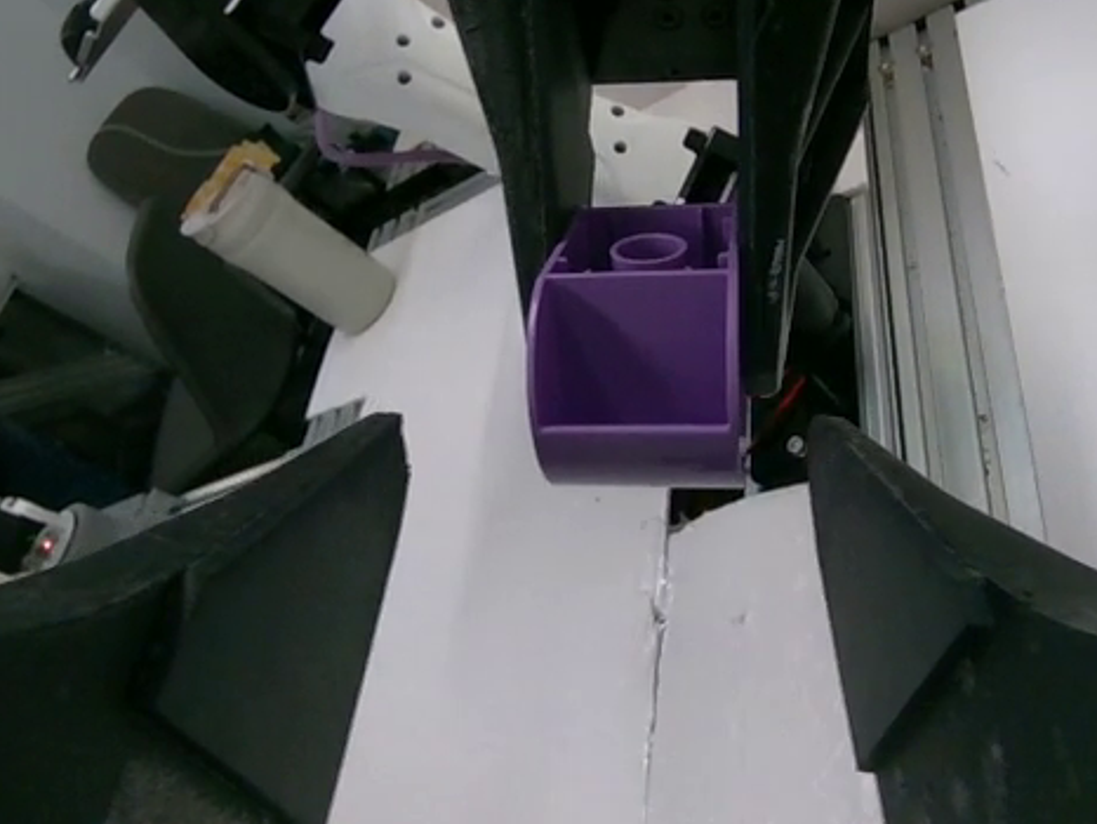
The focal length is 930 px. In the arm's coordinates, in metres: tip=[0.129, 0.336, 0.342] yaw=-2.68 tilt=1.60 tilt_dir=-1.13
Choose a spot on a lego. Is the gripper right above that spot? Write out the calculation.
Lego: at (639, 347)
Spot straight below the gripper: (603, 434)
Error right in the picture ~ 0.010 m
Error up in the picture ~ 0.009 m
Picture right, in the arm's axes = (cos(yaw), sin(yaw)) = (cos(-2.68), sin(-2.68)) = (-0.895, -0.445)
Picture up, in the arm's axes = (-sin(yaw), cos(yaw)) = (0.445, -0.895)
Move = error right * picture right + error up * picture up = 0.010 * (-0.895, -0.445) + 0.009 * (0.445, -0.895) = (-0.005, -0.013) m
Target = tip + move = (0.129, 0.336) + (-0.005, -0.013) = (0.124, 0.323) m
Length of the move = sqrt((-0.005)**2 + (-0.013)**2) = 0.014 m
Lined up (within 0.02 m)? 0.014 < 0.02, so yes
